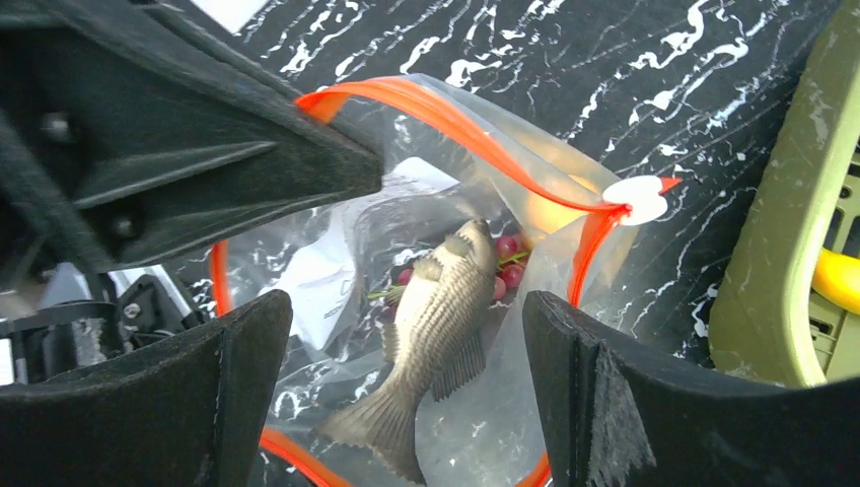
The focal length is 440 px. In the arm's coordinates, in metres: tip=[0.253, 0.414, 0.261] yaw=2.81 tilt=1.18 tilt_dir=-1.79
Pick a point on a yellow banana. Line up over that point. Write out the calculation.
Yellow banana: at (837, 268)
Spot straight below the gripper: (488, 345)
Gap right in the picture ≈ 0.236 m
Gap up in the picture ≈ 0.041 m
Picture right, in the arm's axes = (cos(yaw), sin(yaw)) = (cos(2.81), sin(2.81)) = (-0.946, 0.326)
Picture up, in the arm's axes = (-sin(yaw), cos(yaw)) = (-0.326, -0.946)
Move = gap right × picture right + gap up × picture up = 0.236 × (-0.946, 0.326) + 0.041 × (-0.326, -0.946) = (-0.237, 0.038) m
Target = tip + move = (0.253, 0.414) + (-0.237, 0.038) = (0.016, 0.452) m
Distance to move = √((-0.237)² + 0.038²) = 0.240 m
Lined up before the move (within 0.02 m)? 0.240 ≥ 0.02, so no
